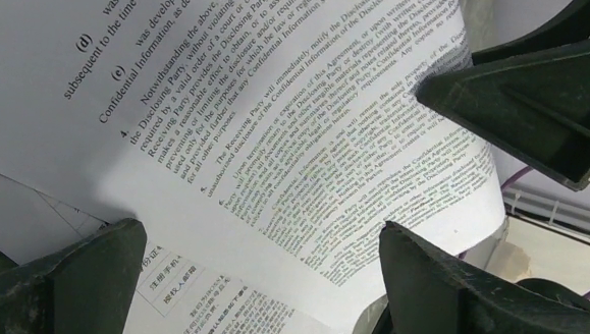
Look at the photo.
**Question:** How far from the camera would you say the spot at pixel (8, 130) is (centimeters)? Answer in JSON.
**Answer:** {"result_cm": 10.7}

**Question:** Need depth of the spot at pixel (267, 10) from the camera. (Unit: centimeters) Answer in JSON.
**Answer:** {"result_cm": 16.1}

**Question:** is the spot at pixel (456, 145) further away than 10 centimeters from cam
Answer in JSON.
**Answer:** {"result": true}

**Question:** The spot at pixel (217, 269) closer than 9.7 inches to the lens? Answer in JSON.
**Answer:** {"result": true}

